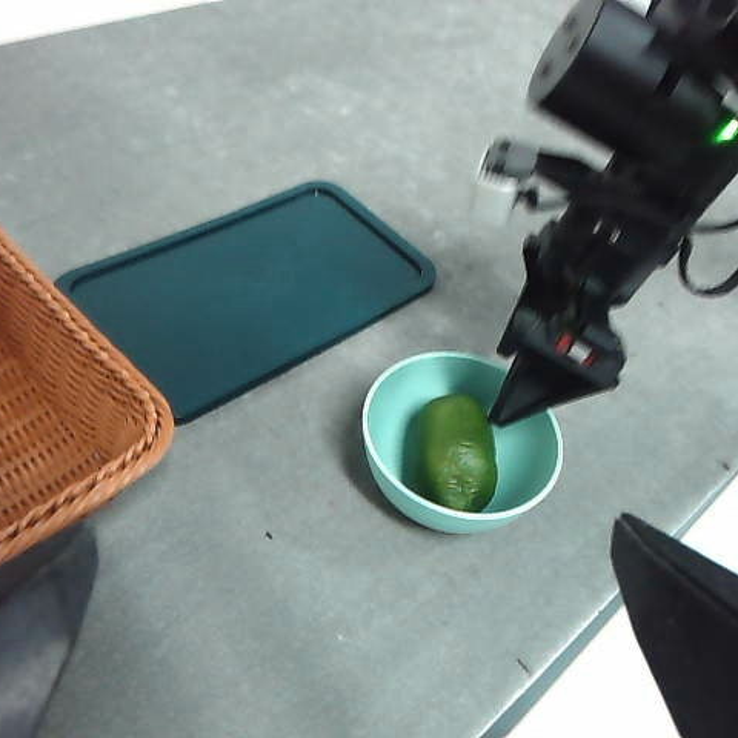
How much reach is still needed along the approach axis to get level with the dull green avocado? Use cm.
26.2 cm
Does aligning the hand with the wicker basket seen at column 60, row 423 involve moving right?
no
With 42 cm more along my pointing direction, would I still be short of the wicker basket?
no
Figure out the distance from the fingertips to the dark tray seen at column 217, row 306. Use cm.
42.7 cm
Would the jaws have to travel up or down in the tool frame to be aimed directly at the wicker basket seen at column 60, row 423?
down
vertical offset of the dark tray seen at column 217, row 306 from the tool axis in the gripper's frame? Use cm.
down: 6.9 cm
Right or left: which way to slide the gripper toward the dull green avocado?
right
